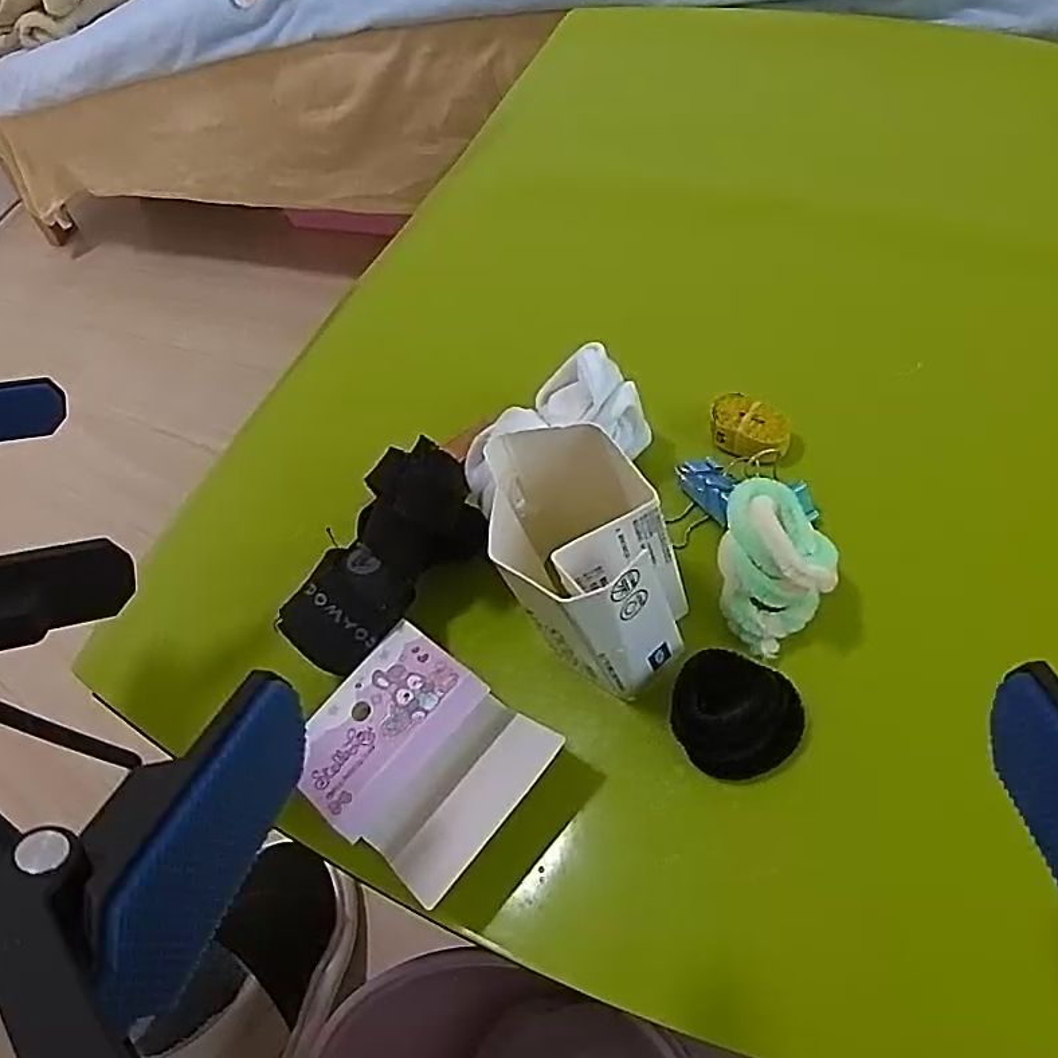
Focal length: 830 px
Input: How wide does the open white sock box at pixel (596,557) measure?
Output: That'd be about 4.6 centimetres.
Input: What does the open white sock box at pixel (596,557) measure lengthwise?
Output: I make the open white sock box at pixel (596,557) about 8.7 centimetres.
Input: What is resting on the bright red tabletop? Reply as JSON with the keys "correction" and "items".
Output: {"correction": "The tabletop is green, not red.", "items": ["white open box", "pink and white card packaging", "rolled yellow tape measure", "blue binder clips", "mint green fuzzy bundle", "black rolled bundle", "black fabric items", "white fabric bundle"]}
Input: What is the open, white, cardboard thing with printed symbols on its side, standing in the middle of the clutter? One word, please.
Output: Box
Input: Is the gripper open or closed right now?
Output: Open, with the jaws apart
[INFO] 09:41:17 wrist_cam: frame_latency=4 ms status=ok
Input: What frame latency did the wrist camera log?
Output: 4 ms
